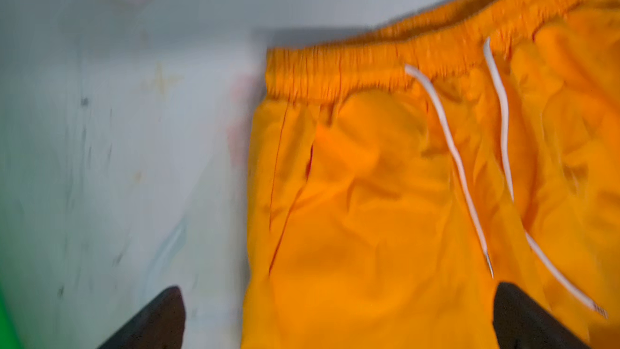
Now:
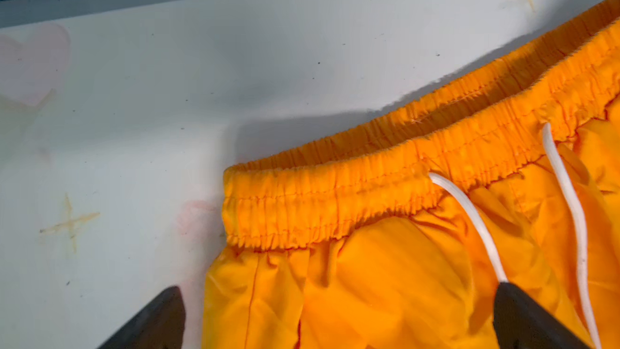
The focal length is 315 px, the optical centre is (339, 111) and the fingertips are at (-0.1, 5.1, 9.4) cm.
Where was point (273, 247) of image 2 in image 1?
[297, 97]
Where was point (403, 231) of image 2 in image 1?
[384, 99]
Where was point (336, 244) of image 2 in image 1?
[338, 101]
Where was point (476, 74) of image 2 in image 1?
[444, 8]
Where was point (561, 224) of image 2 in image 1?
[493, 109]
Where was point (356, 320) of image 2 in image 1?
[348, 157]
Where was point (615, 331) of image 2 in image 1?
[523, 179]
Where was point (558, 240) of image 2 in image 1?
[491, 120]
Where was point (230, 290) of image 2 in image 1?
[269, 118]
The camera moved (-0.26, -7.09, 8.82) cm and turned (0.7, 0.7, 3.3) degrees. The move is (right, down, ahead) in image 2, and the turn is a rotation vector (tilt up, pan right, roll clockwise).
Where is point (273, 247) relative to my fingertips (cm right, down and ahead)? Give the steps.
In image 1: (297, 97)
Lens distortion: small, but non-square pixels can throw off triangulation
Estimated depth ≈ 16.8 cm
Right of the camera ≈ -3.5 cm
Down from the camera ≈ 6.7 cm
Offset = (right, down, depth) - fingertips = (-3.5, 6.7, 16.8) - (-0.1, 5.1, 9.4) = (-3.4, 1.6, 7.4) cm
Would closing now pinch that exact spot? no
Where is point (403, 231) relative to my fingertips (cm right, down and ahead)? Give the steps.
In image 1: (384, 99)
Lens distortion: small
Without the rotation = (384, 99) rotated by (-0.7, -0.7, -3.3) degrees = (379, 100)
Disparity in y = 100 - 231 = -131 px
Pixels from centre = 100 - 111 = -11 px
Depth = (focal length · move down - pixels from centre · move ahead) / disparity = (315 · (-7.09) - (-11) · 8.82) / (-131) = (-2233.35 - (-97.02)) / (-131) = -2136.33 / (-131) = 16.3 cm
Right of the camera ≈ 3.3 cm
Down from the camera ≈ 5.8 cm
Offset = (right, down, depth) - fingertips = (3.3, 5.8, 16.3) - (-0.1, 5.1, 9.4) = (3.4, 0.7, 6.9) cm
Would closing now pinch that exact spot? no
